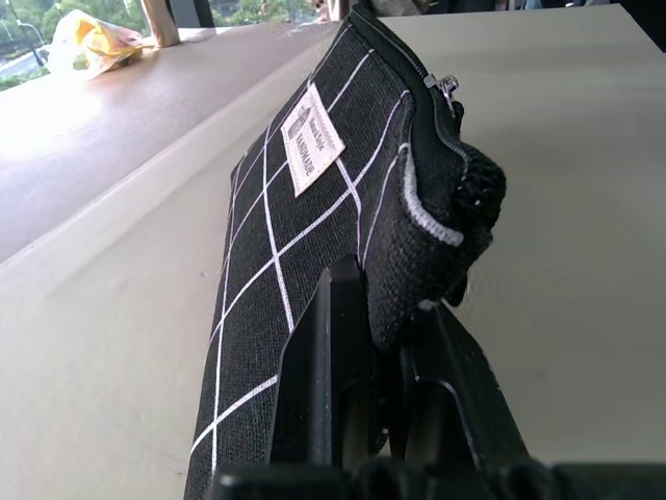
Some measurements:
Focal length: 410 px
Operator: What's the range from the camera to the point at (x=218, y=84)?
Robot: The z-distance from the camera to the point at (x=218, y=84) is 0.407 m.
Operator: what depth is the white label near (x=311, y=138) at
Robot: In camera coordinates, the white label near (x=311, y=138) has a depth of 0.163 m.
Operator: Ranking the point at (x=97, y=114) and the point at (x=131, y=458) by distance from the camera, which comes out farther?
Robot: Between the point at (x=97, y=114) and the point at (x=131, y=458), the object deeper in the scene is the point at (x=97, y=114).
